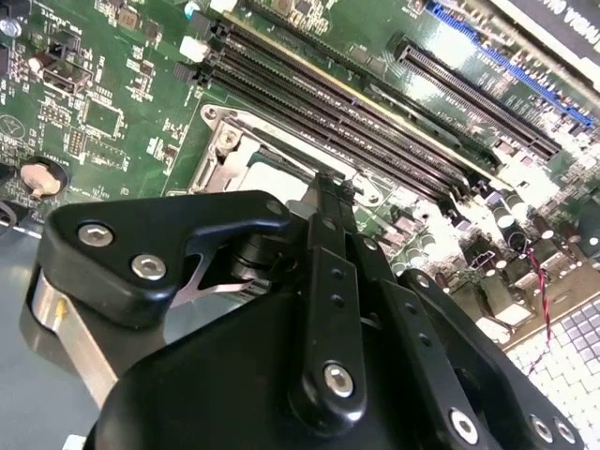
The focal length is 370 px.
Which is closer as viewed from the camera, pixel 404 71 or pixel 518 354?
pixel 404 71

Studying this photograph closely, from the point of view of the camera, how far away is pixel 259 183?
0.188 m

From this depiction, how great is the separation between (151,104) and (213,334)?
0.460 ft

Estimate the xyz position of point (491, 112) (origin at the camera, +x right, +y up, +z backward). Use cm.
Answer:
(8.4, 4.8, -16.0)

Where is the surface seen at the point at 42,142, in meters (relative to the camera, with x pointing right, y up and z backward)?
(-0.131, 0.041, -0.188)

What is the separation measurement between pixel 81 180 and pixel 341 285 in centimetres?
17.6

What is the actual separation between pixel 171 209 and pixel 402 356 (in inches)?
2.46

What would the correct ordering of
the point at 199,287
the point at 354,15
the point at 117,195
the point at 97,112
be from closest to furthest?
the point at 199,287
the point at 354,15
the point at 97,112
the point at 117,195

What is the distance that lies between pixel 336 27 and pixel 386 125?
4.7cm

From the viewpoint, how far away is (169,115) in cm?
17.7

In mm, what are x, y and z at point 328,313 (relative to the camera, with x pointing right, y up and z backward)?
(6, -19, -77)

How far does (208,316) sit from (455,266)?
0.521ft

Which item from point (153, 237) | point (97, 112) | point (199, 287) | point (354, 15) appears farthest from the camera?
point (97, 112)

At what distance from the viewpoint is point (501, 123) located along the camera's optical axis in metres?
0.161

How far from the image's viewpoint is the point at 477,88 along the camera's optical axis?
6.07 inches

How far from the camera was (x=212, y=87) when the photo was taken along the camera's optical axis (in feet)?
0.550

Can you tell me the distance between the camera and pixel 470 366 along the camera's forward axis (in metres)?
0.093

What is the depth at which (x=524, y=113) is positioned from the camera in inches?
6.56

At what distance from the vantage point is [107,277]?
0.218ft

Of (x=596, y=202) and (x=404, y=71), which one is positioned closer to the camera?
(x=404, y=71)

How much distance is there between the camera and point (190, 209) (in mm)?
94

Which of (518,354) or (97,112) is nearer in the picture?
(97,112)

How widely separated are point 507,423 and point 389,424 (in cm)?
3.0
